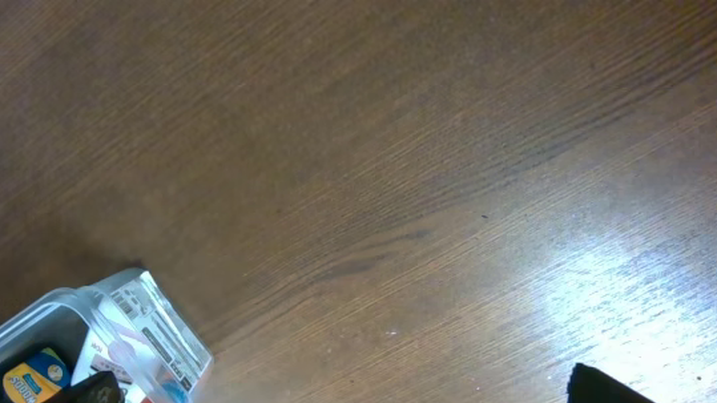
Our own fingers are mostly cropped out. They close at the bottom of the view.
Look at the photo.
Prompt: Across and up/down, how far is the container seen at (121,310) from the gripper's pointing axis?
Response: Go 143 millimeters left and 97 millimeters down.

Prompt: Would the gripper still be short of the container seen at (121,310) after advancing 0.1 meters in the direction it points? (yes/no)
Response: Yes

